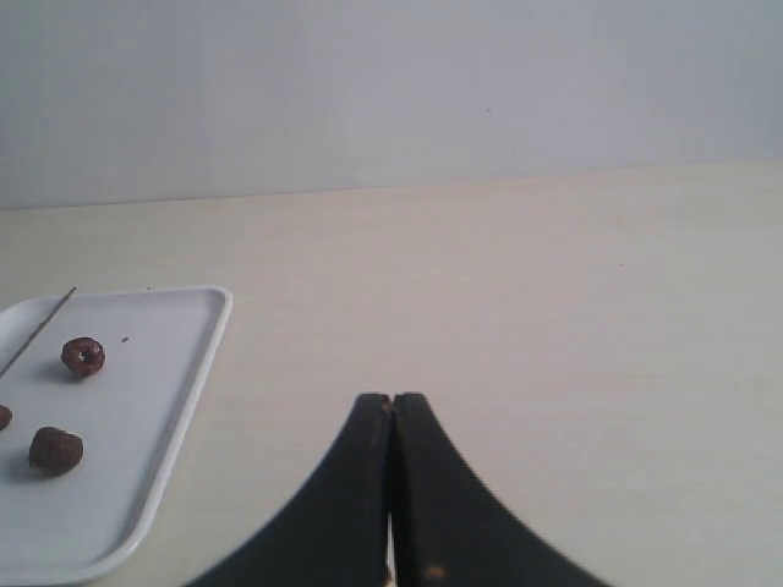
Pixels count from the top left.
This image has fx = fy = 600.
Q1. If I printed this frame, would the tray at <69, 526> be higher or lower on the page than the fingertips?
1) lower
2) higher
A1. 1) lower

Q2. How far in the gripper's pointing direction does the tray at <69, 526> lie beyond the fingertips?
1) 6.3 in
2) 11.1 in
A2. 1) 6.3 in

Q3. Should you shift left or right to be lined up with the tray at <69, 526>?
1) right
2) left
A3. 2) left

